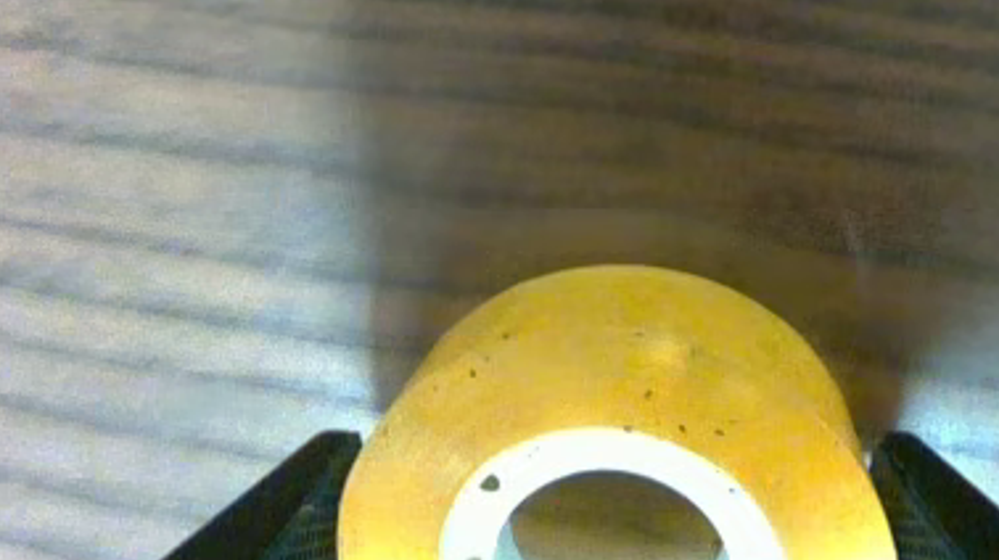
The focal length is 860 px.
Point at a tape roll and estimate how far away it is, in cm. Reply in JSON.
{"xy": [622, 402], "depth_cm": 7.4}
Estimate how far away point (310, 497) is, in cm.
7.8
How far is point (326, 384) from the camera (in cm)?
10.5
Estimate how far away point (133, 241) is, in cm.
10.1
